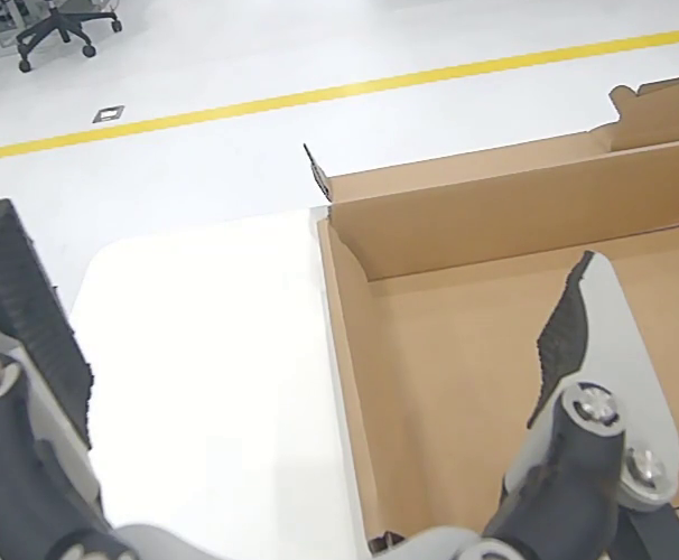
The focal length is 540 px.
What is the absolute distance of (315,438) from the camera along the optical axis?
13.31 inches

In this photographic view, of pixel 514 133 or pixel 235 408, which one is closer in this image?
pixel 235 408

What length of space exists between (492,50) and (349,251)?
6.821ft

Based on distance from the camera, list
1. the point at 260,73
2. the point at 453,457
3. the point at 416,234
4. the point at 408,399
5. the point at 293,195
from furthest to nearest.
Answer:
the point at 260,73
the point at 293,195
the point at 416,234
the point at 408,399
the point at 453,457

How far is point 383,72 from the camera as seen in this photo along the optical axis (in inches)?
84.41

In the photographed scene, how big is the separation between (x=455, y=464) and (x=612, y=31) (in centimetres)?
239.7

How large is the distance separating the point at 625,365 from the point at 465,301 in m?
0.291

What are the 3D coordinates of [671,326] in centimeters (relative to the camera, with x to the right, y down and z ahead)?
(21.0, 2.9, 35.4)

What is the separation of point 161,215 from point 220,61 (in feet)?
3.628

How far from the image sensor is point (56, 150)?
2.049m

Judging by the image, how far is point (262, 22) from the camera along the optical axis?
266.7 centimetres

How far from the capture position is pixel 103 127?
213.8 cm

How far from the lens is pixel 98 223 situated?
1.710 meters

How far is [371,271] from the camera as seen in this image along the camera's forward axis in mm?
408

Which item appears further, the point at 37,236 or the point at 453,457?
the point at 37,236

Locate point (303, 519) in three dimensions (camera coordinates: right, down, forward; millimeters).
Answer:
(-20, 131, 305)

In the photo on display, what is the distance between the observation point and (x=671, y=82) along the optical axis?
48.1 centimetres

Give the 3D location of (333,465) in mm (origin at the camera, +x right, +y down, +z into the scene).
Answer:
(-4, 108, 325)

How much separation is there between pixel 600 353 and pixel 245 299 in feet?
1.133

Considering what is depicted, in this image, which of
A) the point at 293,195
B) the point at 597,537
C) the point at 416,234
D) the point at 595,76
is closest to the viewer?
the point at 597,537

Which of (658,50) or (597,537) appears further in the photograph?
(658,50)

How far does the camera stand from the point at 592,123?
68.63 inches

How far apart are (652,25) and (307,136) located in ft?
4.943
